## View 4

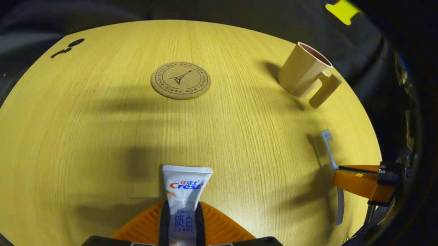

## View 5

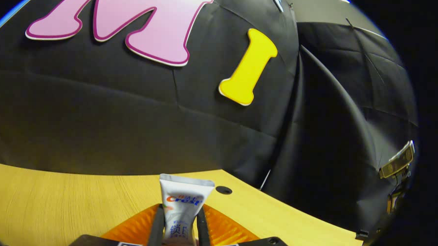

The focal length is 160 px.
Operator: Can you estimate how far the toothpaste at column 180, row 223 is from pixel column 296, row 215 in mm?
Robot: 498 mm.
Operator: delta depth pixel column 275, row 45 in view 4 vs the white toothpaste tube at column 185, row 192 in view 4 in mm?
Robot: 305 mm.
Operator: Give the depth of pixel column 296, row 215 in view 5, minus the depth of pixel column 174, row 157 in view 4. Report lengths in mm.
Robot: 246 mm.
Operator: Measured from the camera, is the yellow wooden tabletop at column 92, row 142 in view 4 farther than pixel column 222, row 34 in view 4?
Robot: No.
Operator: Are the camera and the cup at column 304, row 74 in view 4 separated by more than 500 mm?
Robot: No.
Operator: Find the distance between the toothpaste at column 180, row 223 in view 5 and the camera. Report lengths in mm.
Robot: 104 mm.
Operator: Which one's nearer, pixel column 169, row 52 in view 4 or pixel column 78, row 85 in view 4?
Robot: Pixel column 78, row 85 in view 4.
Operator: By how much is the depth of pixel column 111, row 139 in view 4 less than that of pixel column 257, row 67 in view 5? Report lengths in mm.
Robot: 370 mm.
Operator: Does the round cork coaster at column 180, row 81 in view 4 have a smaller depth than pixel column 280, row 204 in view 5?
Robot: Yes.
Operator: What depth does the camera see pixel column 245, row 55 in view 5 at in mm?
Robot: 455 mm.
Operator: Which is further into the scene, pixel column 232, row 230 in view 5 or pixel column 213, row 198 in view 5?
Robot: Pixel column 213, row 198 in view 5.
